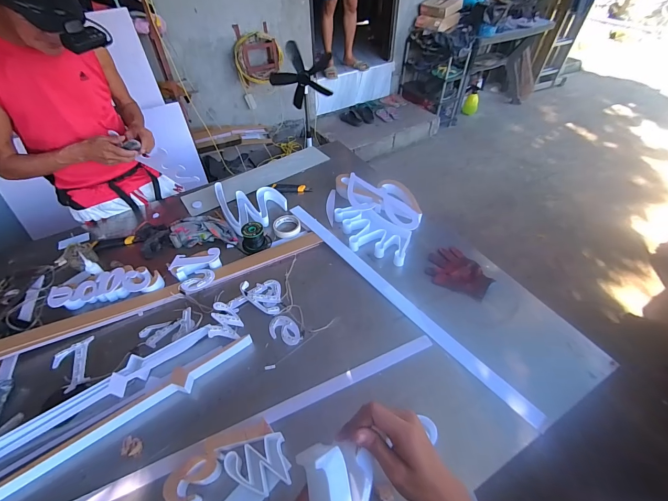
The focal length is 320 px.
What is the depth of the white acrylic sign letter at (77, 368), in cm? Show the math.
Endpoints: (52, 359), (94, 339)
Actual size ≈ 11.1 cm
Size in pixels = √((94 − 52)² + (359 − 339)²) = 47 px
Distance from the camera = focal length × actual size / size in pixels = 320 × 11.1 / 47 = 75.6 cm
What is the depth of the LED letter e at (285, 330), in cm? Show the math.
Endpoints: (268, 330), (300, 330)
Actual size ≈ 8.0 cm
Size in pixels = 300 − 268 = 32 px
Distance from the camera = focal length × actual size / size in pixels = 320 × 8.0 / 32 = 80.0 cm
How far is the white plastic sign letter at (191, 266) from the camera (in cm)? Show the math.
Endpoints: (169, 271), (220, 253)
Actual size ≈ 16.1 cm
Size in pixels = √((220 − 169)² + (271 − 253)²) = 54 px
Distance from the camera = focal length × actual size / size in pixels = 320 × 16.1 / 54 = 95.4 cm
